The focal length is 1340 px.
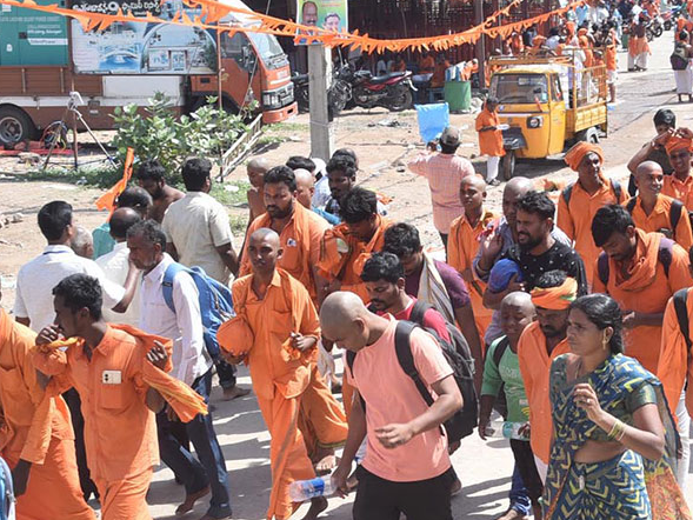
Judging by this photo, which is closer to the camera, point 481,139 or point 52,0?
point 481,139

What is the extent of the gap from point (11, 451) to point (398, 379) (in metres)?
1.69

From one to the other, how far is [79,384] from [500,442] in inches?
125

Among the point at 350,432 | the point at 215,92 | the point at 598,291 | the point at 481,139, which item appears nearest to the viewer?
the point at 350,432

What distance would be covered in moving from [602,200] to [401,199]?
30.5ft

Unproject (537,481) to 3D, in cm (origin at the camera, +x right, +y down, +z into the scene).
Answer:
(89, 104, 619)

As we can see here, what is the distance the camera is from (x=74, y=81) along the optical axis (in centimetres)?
2274

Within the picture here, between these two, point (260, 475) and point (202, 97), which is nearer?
point (260, 475)

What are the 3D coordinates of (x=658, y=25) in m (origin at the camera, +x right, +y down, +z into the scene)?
(10.48, -7.90, 44.99)

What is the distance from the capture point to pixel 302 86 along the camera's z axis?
89.9 ft

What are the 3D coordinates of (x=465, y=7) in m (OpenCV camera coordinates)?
(3.05, -6.43, 34.61)

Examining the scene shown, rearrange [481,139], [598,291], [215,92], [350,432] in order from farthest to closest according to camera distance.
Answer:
[215,92] → [481,139] → [598,291] → [350,432]

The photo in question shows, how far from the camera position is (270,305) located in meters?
6.61

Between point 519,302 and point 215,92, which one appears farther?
point 215,92

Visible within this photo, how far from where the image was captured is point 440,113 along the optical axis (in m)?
18.8

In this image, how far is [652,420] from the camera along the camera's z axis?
14.9 ft

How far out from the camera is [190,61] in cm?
2276

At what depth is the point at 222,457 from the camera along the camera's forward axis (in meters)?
7.79

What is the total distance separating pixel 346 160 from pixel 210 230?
954mm

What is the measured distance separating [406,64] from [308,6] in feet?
49.8

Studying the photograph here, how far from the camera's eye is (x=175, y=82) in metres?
22.8

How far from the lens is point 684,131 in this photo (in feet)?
30.5

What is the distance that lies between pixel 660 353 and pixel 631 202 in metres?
1.84
